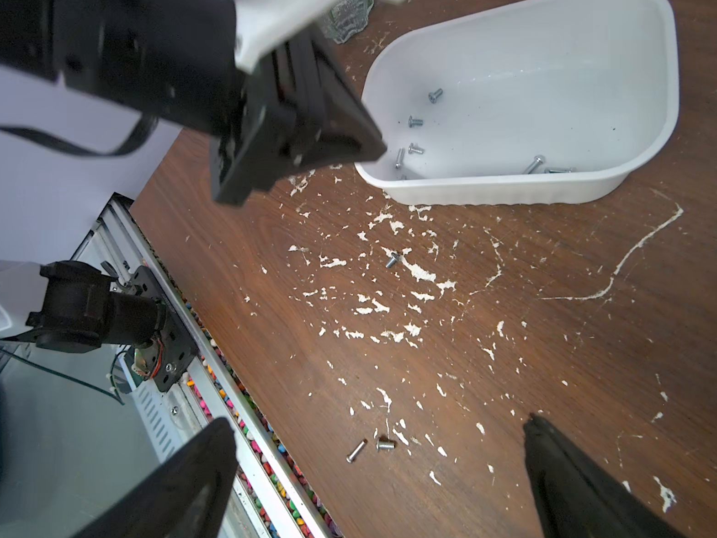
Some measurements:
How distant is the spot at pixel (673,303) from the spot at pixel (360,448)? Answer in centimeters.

About 27.4 centimeters apart.

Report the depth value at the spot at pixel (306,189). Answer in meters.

Roughly 0.401 meters from the viewpoint.

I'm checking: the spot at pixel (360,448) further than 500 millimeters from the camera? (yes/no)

no

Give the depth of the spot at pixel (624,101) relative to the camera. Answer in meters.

About 0.251 meters from the camera.

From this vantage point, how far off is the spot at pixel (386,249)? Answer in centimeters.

It's 32.9 centimeters away.

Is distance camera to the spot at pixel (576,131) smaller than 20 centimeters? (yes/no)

no

